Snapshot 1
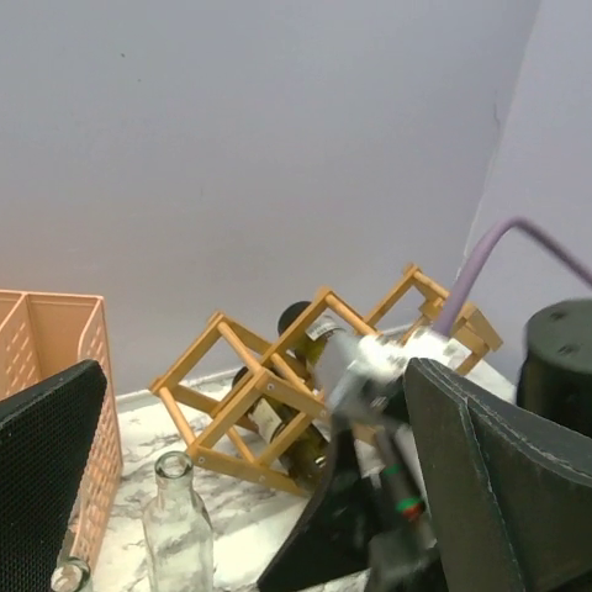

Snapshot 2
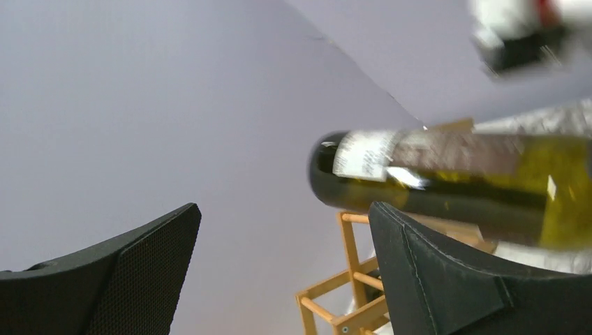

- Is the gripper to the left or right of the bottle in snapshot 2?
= left
